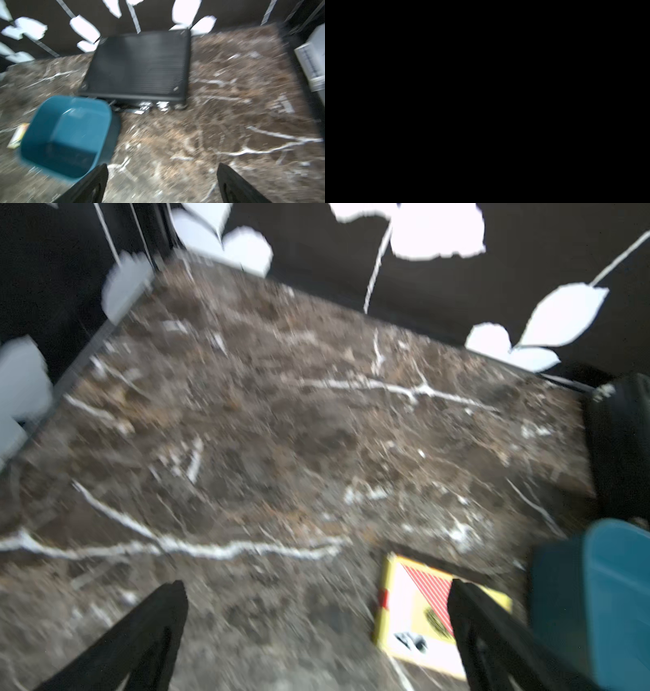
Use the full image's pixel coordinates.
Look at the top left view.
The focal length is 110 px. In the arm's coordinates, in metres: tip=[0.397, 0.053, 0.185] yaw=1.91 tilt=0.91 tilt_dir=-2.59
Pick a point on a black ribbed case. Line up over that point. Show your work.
Black ribbed case: pixel (140, 66)
Spot straight below the gripper: (182, 163)
Error right in the picture ≈ -0.083 m
Error up in the picture ≈ 0.206 m
Picture right, in the arm's axes = (cos(yaw), sin(yaw)) = (cos(1.91), sin(1.91)) = (-0.333, 0.943)
Picture up, in the arm's axes = (-sin(yaw), cos(yaw)) = (-0.943, -0.333)
Move = error right × picture right + error up × picture up = -0.083 × (-0.333, 0.943) + 0.206 × (-0.943, -0.333) = (-0.167, -0.147) m
New position = tip + move = (0.397, 0.053) + (-0.167, -0.147) = (0.230, -0.094) m
Distance to move = √((-0.167)² + (-0.147)²) = 0.222 m
Lined up before the move (within 0.02 m)? 0.222 ≥ 0.02, so no
